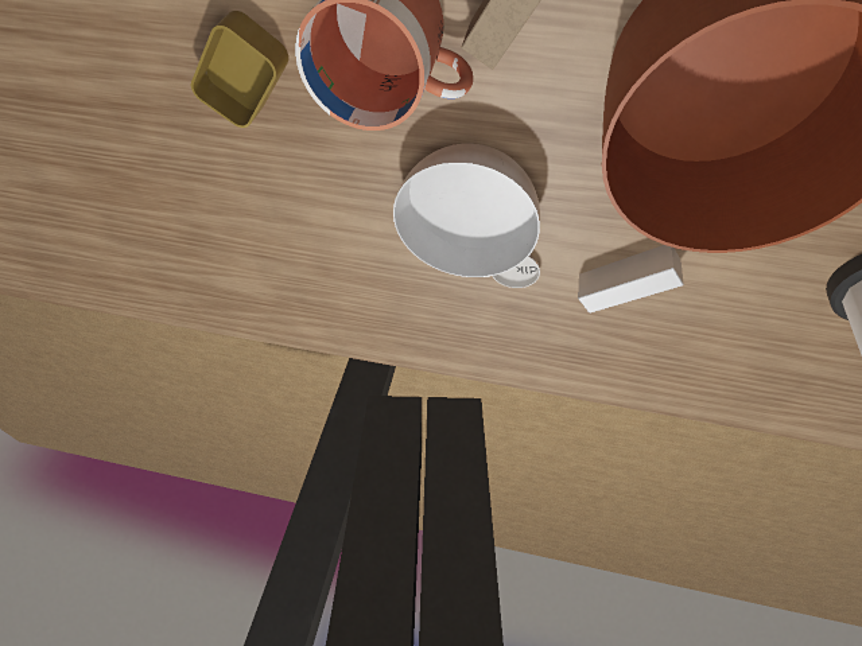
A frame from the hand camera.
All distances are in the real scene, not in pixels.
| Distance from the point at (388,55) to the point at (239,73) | 0.14 metres |
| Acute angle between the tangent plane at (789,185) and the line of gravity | 2° |
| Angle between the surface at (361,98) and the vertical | 1° |
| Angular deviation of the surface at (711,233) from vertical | 0° |
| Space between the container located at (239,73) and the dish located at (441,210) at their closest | 0.13 metres |
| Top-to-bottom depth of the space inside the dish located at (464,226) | 0.04 metres |
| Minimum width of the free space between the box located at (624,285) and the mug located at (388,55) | 0.25 metres |
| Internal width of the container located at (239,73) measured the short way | 0.05 metres |
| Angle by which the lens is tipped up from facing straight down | 53° |
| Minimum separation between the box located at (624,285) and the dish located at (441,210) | 0.08 metres |
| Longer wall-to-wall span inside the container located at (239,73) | 0.08 metres |
